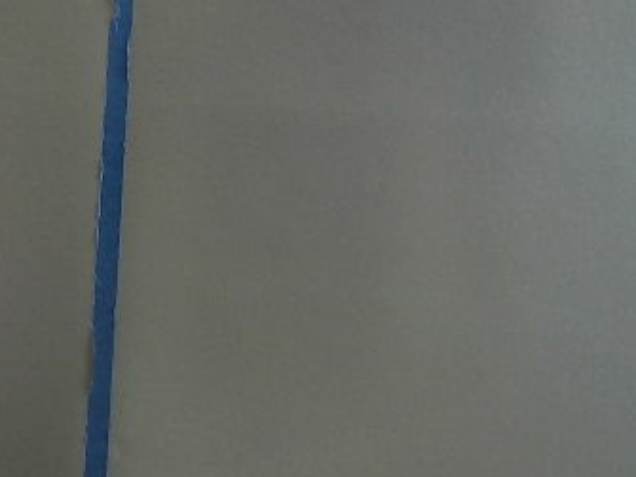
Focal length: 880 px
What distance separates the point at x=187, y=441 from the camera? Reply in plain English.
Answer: From the viewpoint of this photo, the point at x=187, y=441 is 38.3 cm away.
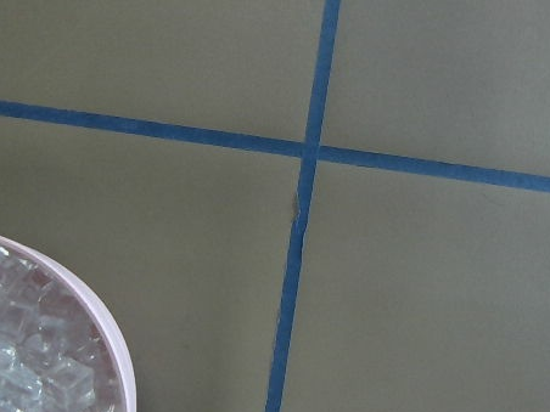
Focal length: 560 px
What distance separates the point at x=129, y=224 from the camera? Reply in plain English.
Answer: From the viewpoint of this photo, the point at x=129, y=224 is 37.6 cm away.
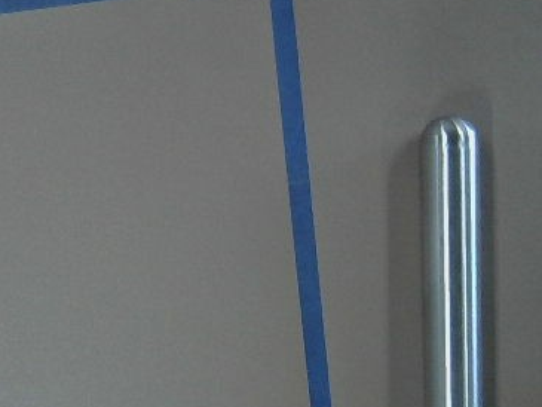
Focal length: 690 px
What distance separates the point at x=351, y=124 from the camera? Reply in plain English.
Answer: From the viewpoint of this photo, the point at x=351, y=124 is 31.4 cm away.
